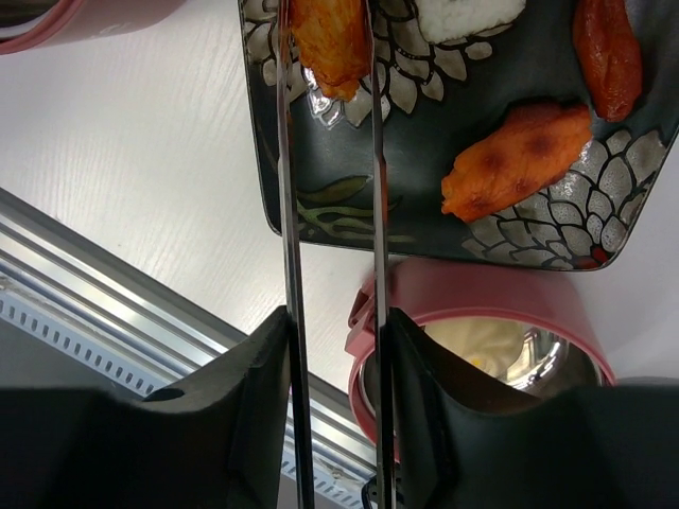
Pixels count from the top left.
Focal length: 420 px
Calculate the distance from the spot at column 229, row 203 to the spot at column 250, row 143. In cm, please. 4 centimeters.
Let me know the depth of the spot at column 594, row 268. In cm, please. 21 centimeters.
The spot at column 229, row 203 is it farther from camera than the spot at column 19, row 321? No.
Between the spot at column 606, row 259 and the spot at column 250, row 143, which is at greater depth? The spot at column 250, row 143.
